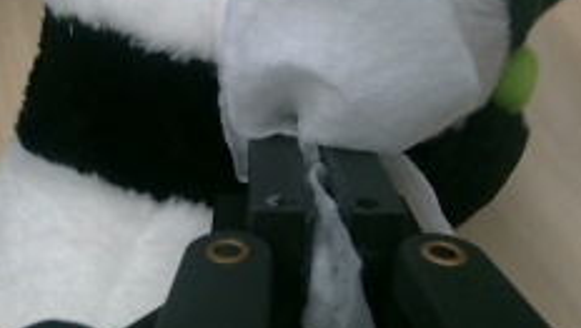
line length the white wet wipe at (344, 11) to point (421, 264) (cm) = 4.0
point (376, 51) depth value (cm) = 8.8
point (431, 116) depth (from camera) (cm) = 9.4
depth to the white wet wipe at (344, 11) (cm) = 8.6
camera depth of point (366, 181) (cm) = 8.7
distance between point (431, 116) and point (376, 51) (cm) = 1.6
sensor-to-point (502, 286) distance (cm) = 6.7
